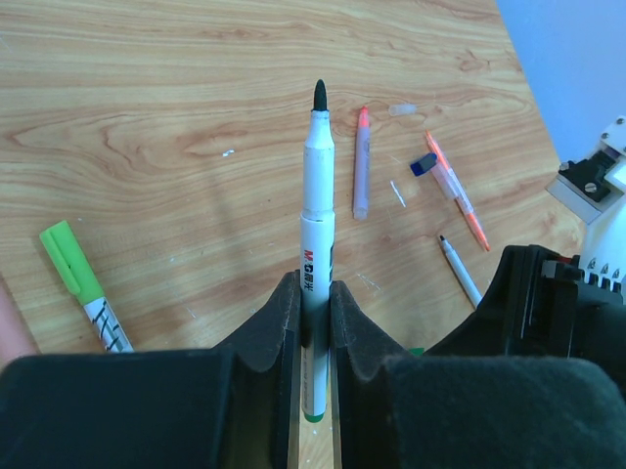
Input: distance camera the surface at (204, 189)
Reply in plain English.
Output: The estimated depth of the surface at (204, 189) from the camera is 9 in.
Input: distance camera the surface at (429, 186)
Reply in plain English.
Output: The estimated depth of the surface at (429, 186) from the camera is 14 in.
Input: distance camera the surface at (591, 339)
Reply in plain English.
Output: The estimated depth of the surface at (591, 339) from the camera is 7 in.
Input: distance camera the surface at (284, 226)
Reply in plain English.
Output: The estimated depth of the surface at (284, 226) from the camera is 10 in.
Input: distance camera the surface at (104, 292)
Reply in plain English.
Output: The estimated depth of the surface at (104, 292) from the camera is 7 in.
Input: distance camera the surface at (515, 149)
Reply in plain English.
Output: The estimated depth of the surface at (515, 149) from the camera is 19 in.
